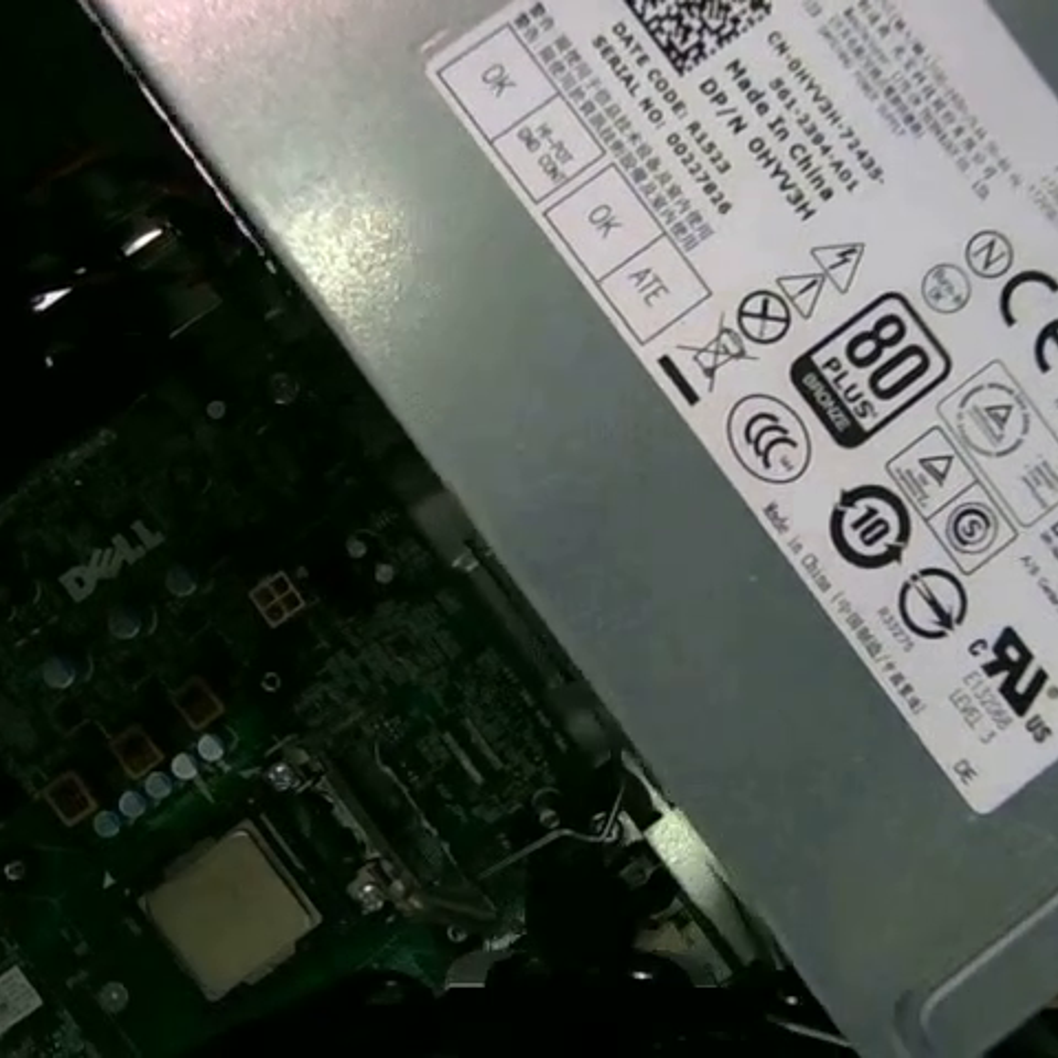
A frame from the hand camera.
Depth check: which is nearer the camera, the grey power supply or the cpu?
The grey power supply

